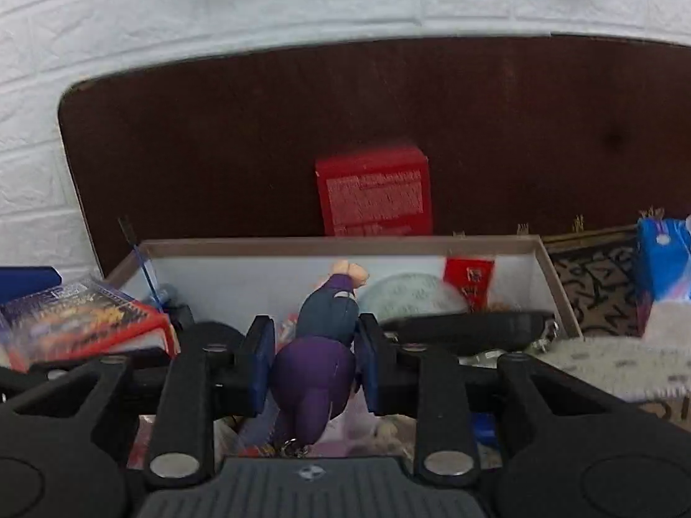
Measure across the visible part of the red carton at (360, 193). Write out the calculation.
True size ≈ 10.3 cm
Edge pixels: (319, 197), (430, 189)
Size in pixels = sqrt((430 - 319)^2 + (197 - 189)^2) = 111 px
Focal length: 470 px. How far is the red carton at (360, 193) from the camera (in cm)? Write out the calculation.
Distance from the camera = focal length * true size / size in pixels = 470 * 10.3 / 111 = 43.6 cm
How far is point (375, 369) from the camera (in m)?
0.097
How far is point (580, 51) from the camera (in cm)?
40.6
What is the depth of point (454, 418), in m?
0.067
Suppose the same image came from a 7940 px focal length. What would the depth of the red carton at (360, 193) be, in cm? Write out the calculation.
Distance from the camera = focal length * true size / size in pixels = 7940 * 10.3 / 111 = 736.8 cm
